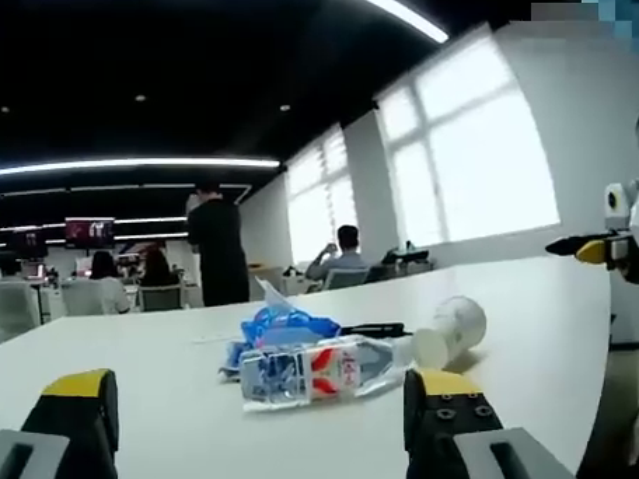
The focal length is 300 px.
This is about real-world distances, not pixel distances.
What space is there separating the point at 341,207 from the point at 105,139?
3.449 meters

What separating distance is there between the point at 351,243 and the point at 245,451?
9.552 feet

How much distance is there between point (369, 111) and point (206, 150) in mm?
2673

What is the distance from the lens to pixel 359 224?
361.8 centimetres

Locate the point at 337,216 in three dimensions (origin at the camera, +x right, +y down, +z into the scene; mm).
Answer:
(238, -309, 4004)

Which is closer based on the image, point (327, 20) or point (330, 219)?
point (327, 20)

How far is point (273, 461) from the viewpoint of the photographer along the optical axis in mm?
162

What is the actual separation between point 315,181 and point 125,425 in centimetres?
435.1

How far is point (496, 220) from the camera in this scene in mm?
2138

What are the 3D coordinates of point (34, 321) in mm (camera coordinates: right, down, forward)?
(-1651, 514, 1089)

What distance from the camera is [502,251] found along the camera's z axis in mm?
2085

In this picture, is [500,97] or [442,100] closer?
[500,97]

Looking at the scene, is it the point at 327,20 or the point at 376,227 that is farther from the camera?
the point at 376,227

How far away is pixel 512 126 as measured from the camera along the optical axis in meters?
1.900

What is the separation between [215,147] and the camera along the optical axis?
441.1 centimetres

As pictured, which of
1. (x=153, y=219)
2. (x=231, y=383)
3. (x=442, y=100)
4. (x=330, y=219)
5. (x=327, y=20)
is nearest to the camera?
(x=231, y=383)

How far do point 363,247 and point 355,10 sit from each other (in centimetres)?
260.0

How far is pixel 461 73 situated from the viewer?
2218 mm

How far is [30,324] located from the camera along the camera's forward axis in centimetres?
105.4

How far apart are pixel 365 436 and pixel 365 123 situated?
3.631m

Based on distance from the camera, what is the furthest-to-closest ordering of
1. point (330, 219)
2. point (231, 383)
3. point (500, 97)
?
point (330, 219), point (500, 97), point (231, 383)

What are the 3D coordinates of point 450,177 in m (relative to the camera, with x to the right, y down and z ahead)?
(1.234, -0.560, 2.525)

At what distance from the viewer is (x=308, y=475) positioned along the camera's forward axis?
0.146m
